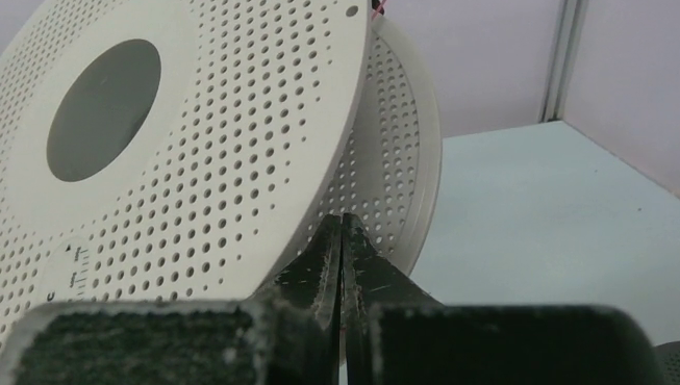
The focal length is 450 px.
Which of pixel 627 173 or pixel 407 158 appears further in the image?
pixel 627 173

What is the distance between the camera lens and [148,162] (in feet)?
0.420

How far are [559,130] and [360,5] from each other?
76.4cm

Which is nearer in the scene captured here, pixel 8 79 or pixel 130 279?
pixel 130 279

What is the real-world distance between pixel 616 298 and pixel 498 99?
46.1 centimetres

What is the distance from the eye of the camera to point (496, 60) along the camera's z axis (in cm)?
78.4

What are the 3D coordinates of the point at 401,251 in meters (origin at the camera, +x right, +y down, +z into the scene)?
(0.021, 0.020, 0.153)

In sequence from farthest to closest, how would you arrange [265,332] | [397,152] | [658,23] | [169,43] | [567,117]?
[567,117], [658,23], [397,152], [169,43], [265,332]

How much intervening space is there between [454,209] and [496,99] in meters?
0.327

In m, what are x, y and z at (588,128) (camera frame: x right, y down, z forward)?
(0.437, -0.113, 0.775)

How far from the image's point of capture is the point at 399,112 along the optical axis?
0.173 metres

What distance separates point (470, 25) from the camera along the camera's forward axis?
2.424 ft

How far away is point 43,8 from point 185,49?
11.5 cm

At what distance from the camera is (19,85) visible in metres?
0.185

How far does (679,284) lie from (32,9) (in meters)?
0.864

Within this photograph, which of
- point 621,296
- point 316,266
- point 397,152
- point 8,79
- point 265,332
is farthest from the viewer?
point 621,296

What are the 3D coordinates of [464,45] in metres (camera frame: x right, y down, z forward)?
(0.215, -0.253, 0.756)

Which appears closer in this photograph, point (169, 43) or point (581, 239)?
point (169, 43)

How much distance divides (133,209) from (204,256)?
0.032 meters

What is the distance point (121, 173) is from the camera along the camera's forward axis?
13.2 cm

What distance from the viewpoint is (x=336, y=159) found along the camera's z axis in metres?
0.101

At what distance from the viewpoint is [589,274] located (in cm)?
49.4

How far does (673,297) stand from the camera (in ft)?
1.511
